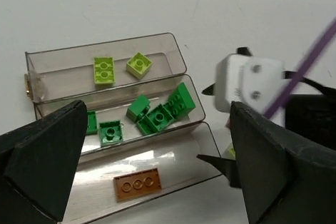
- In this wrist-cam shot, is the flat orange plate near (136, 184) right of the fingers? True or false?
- false
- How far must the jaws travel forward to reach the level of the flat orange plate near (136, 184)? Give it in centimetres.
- 5.0 cm
